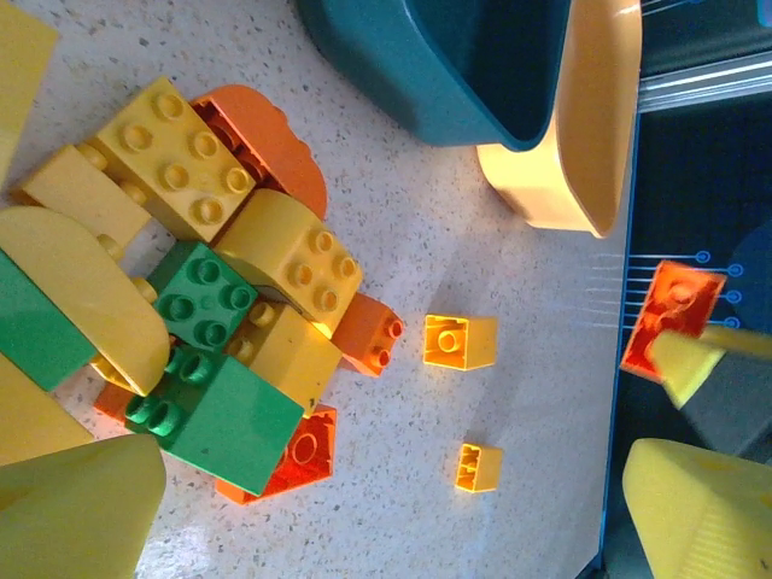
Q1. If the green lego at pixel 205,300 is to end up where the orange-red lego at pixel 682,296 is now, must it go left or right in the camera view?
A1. right

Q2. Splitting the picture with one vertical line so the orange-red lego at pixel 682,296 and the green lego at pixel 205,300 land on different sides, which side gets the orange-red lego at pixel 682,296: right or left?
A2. right

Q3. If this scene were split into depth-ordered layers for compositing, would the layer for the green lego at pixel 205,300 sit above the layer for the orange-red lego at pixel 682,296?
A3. yes

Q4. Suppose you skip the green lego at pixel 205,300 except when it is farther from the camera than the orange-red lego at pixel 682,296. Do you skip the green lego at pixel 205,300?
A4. yes

